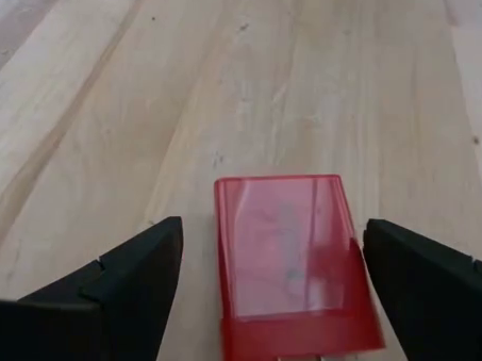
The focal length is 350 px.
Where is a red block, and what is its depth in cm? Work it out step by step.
Location: (289, 259)
Endpoints: (219, 271), (364, 263)
Size in pixels = sqrt((364 - 219)^2 + (271 - 263)^2) = 145 px
True size ≈ 4.4 cm
Distance from the camera = focal length * true size / size in pixels = 350 * 4.4 / 145 = 10.6 cm
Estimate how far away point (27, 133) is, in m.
0.15
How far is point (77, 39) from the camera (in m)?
0.18
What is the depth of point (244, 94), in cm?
17.0
